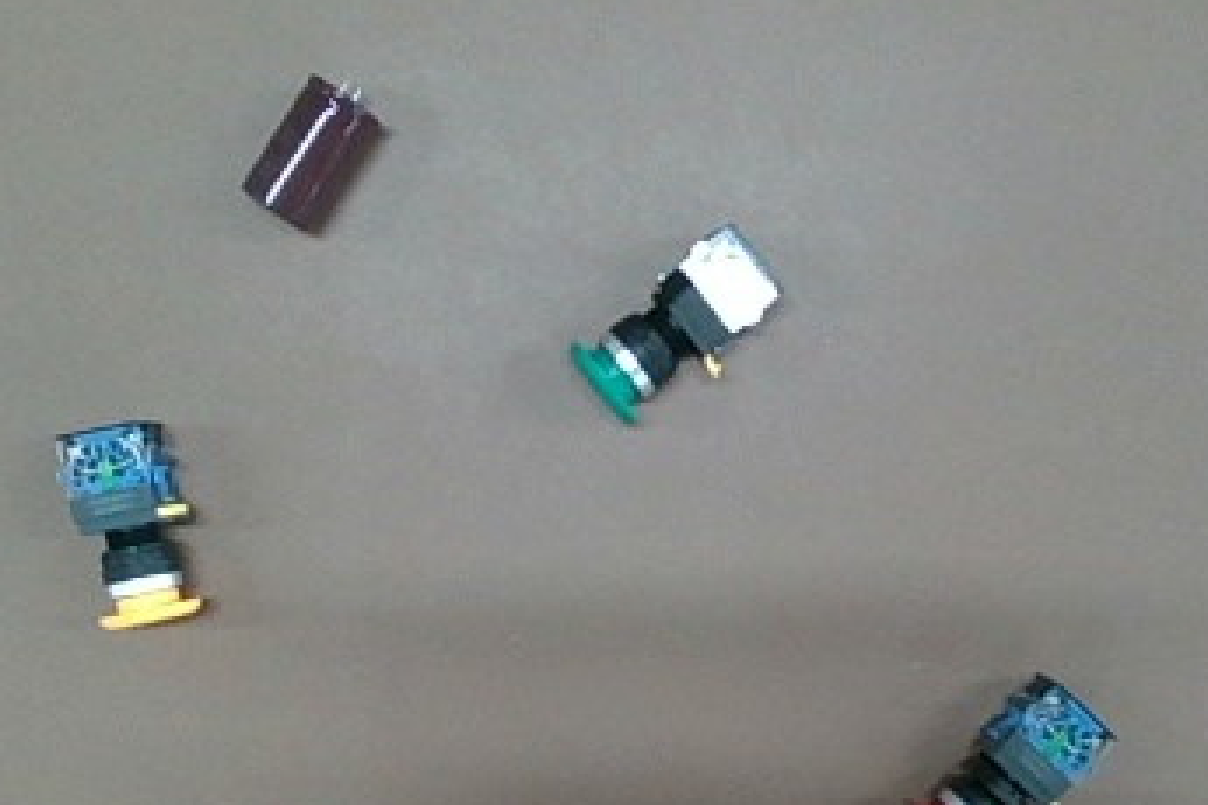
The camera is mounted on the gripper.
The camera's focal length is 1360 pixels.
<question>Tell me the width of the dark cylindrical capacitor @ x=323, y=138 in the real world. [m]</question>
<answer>~0.030m</answer>
